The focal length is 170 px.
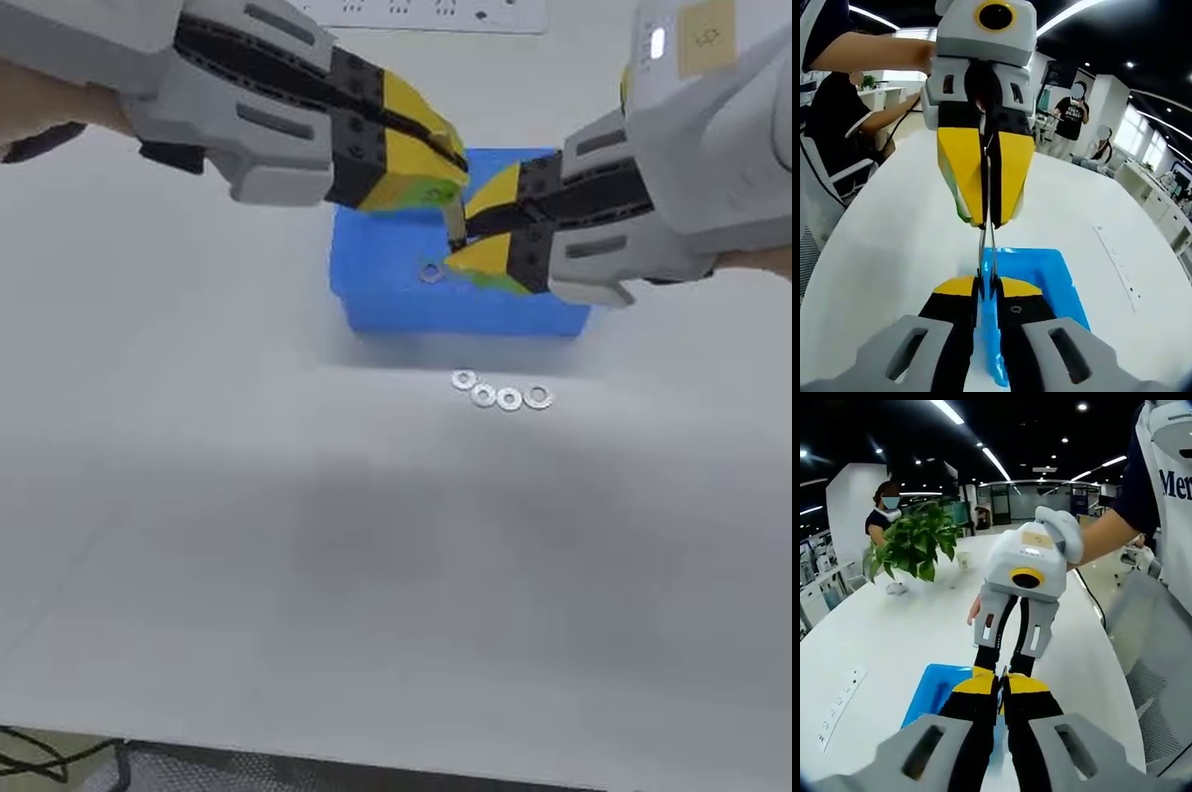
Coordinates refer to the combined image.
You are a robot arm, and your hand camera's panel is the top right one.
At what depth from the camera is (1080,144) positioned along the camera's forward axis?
11.629 ft

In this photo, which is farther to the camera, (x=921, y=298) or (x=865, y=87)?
(x=865, y=87)

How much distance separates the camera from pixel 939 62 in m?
0.096

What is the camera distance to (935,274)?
0.683 ft

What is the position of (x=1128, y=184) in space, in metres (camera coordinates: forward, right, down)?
(2.253, 2.195, -0.210)

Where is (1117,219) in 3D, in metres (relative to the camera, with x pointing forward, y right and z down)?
(0.495, 0.427, 0.079)

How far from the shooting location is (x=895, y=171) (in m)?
0.369

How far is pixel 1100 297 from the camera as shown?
23.3cm

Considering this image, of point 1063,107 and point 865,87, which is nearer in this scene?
point 1063,107

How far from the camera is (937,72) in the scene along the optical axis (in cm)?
9.3

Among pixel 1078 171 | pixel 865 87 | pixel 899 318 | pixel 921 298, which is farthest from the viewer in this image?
pixel 865 87

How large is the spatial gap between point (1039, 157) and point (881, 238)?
0.696m

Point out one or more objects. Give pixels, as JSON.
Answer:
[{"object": "tweezers", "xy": [986, 245]}]

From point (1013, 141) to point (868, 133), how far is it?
68.2 cm

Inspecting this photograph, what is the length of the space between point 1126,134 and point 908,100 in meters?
5.053

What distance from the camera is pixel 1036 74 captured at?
3.285 meters

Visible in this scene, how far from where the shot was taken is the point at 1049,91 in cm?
152.5

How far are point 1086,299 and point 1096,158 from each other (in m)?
2.557
